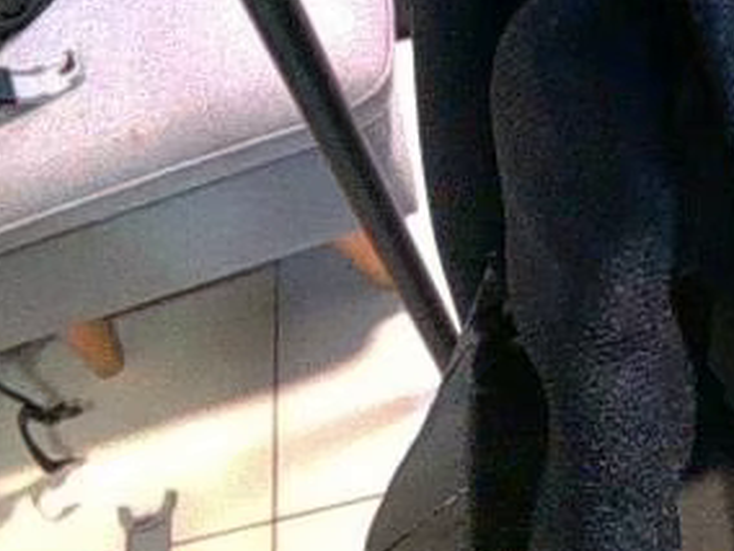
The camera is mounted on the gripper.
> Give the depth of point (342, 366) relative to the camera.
1090 mm.
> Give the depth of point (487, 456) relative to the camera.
69 mm.
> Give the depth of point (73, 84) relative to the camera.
882 mm.
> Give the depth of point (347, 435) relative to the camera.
1040 mm.
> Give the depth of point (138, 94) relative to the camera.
846 mm.
